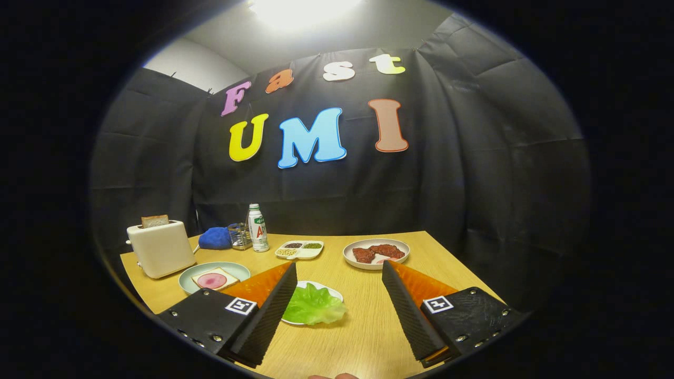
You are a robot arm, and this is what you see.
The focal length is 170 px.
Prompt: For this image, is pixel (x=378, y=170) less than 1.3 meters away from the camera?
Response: yep

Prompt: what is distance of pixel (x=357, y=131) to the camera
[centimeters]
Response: ~72.6 centimeters

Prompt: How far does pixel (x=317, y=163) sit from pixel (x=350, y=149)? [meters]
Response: ~0.170 meters

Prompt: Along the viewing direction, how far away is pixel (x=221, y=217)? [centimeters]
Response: ~91.3 centimeters

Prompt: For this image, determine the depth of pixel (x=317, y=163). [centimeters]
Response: ~77.3 centimeters

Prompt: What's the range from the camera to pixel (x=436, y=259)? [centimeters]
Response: ~39.7 centimeters

